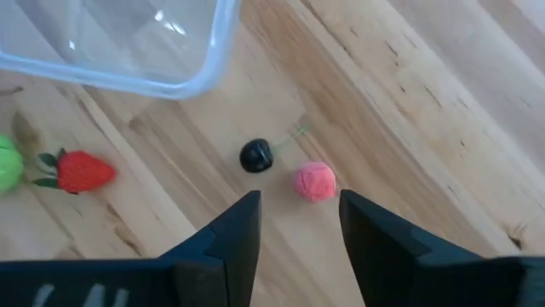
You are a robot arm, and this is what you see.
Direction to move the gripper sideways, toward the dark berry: left.
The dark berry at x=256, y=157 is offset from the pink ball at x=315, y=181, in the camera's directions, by 0.04 m left, 0.02 m up and 0.00 m forward.
